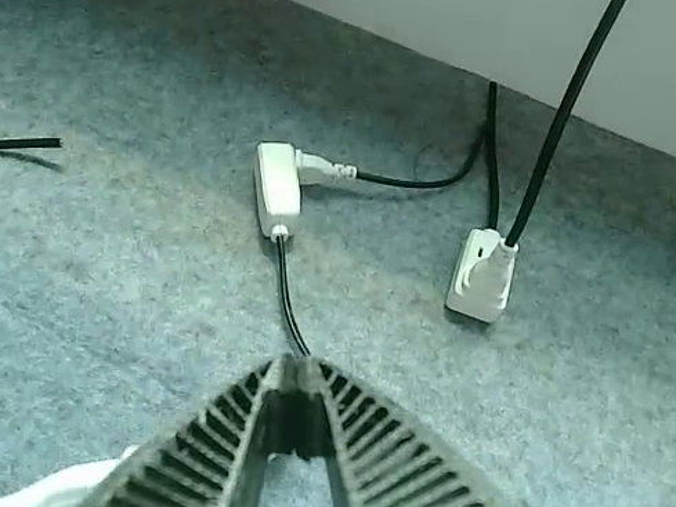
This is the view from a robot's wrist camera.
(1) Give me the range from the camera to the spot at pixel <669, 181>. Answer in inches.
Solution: From the viewpoint of this photo, the spot at pixel <669, 181> is 17.4 inches away.
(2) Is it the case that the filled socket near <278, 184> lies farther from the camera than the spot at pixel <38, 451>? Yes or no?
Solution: Yes.
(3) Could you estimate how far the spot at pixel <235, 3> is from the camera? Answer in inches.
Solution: Looking through the camera, the spot at pixel <235, 3> is about 19.1 inches away.
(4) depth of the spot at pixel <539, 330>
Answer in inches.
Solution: The spot at pixel <539, 330> has a depth from the camera of 14.1 inches.
